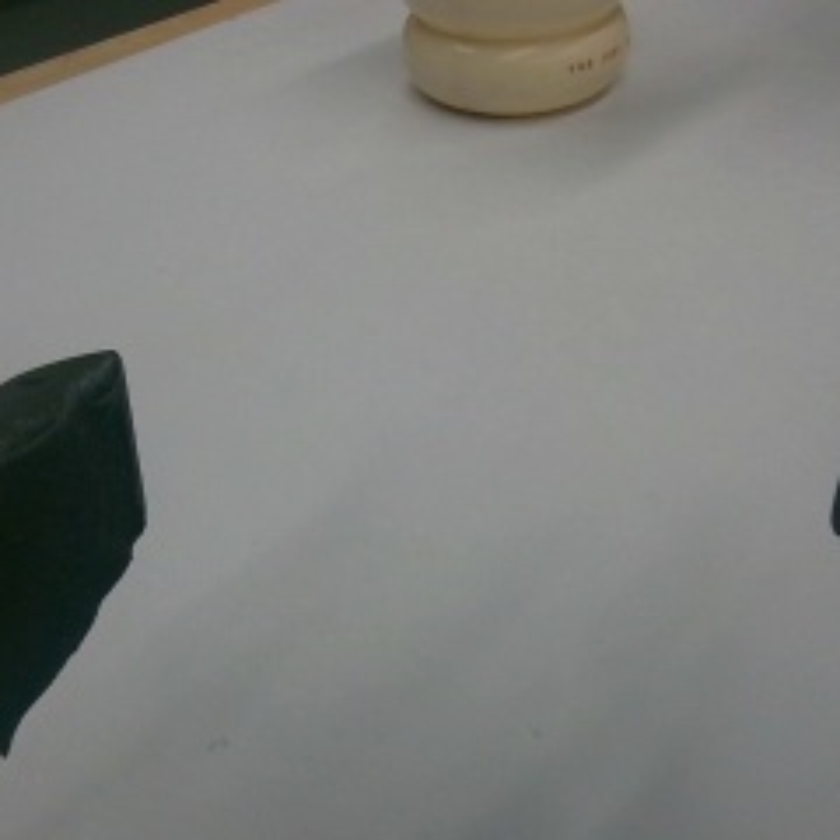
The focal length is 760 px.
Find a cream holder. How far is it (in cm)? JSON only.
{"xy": [509, 57], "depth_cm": 31.1}
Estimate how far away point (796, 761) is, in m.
0.142
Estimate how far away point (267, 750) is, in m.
0.150
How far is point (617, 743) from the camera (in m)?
0.147
